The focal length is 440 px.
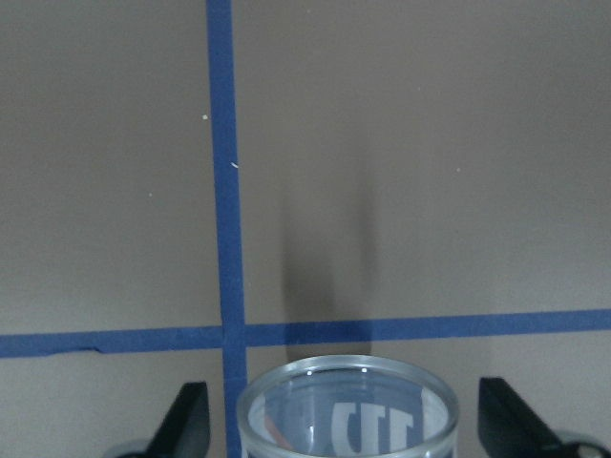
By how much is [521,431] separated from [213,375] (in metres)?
0.122

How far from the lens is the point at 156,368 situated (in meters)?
0.188

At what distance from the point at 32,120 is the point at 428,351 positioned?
7.54 inches

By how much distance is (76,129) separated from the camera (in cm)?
17.8

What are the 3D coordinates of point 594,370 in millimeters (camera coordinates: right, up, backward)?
(133, -65, -204)

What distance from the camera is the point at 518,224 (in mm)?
197

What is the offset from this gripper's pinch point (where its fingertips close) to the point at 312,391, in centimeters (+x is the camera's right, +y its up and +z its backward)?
(-1.0, -1.2, -3.2)

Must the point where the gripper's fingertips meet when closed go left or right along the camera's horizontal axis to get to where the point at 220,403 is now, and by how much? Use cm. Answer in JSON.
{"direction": "left", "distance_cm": 5.0}

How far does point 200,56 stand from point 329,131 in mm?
61

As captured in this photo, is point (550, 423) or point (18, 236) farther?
point (550, 423)

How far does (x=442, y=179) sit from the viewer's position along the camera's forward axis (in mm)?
192

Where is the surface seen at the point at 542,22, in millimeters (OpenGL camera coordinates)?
(102, 90, -190)

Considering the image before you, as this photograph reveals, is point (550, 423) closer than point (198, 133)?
No

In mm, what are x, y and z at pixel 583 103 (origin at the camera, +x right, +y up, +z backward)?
(122, 56, -195)

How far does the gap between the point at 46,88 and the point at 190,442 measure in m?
0.146

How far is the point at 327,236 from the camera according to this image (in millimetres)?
190

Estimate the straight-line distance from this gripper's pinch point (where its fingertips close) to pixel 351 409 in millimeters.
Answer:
40

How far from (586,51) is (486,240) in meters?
0.094

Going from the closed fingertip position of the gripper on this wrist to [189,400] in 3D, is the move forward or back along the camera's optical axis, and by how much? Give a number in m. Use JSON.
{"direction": "back", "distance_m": 0.029}

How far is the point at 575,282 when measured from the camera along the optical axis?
0.659ft

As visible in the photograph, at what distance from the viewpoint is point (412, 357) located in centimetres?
19.6

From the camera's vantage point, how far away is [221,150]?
0.602 feet

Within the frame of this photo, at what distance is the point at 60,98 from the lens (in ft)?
0.579

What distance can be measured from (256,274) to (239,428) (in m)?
0.066
